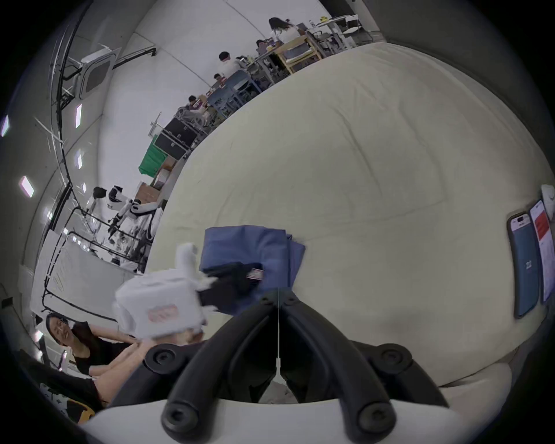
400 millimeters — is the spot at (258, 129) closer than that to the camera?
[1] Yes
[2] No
2
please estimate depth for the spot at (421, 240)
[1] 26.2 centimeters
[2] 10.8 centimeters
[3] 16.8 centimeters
3
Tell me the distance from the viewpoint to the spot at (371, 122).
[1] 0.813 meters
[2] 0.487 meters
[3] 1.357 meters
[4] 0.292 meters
4
